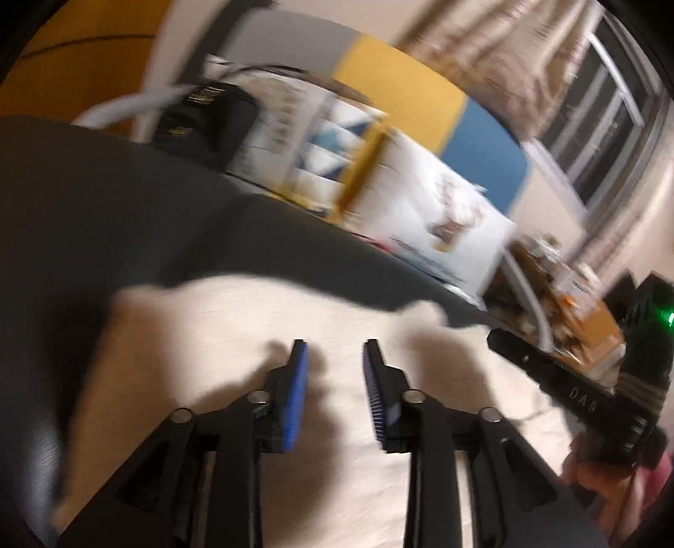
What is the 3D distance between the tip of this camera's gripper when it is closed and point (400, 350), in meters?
0.077

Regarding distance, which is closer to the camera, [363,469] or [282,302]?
[363,469]

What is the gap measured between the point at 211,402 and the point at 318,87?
0.680 m

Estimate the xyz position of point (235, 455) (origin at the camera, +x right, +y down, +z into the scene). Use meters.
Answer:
(-0.024, 0.044, 0.053)

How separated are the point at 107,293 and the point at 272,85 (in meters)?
0.621

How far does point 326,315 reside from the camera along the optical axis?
171 millimetres

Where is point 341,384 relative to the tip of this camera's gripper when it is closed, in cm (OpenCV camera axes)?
(0.6, 2.3, 1.1)

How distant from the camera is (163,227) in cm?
17.5

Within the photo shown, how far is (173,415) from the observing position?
0.064 m

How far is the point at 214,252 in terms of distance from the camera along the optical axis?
0.183m

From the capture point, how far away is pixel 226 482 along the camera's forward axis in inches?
1.72

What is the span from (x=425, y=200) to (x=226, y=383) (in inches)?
25.59

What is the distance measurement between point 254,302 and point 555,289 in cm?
132.6

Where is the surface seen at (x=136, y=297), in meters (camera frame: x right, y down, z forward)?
(-0.102, 0.008, 0.110)

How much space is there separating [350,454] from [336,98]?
672mm

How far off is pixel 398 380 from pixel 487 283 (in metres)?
0.872

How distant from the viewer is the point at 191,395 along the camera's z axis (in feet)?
0.306

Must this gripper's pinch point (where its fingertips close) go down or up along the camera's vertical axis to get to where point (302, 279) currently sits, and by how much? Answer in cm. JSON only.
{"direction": "up", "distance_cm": 3.7}

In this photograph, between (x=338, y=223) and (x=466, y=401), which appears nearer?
(x=466, y=401)

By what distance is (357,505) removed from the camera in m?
0.094

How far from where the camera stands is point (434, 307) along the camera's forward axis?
240 mm

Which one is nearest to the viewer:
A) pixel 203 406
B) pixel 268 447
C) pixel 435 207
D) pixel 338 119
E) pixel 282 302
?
pixel 268 447

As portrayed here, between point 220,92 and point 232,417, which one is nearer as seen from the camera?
point 232,417

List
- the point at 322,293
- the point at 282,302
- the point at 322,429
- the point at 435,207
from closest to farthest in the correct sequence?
the point at 322,429 < the point at 282,302 < the point at 322,293 < the point at 435,207

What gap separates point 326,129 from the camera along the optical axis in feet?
1.782

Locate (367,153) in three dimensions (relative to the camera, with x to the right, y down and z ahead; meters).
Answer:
(0.099, -0.356, 0.658)

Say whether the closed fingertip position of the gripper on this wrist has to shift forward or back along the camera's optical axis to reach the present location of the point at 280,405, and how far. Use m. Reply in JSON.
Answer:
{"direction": "back", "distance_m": 0.055}
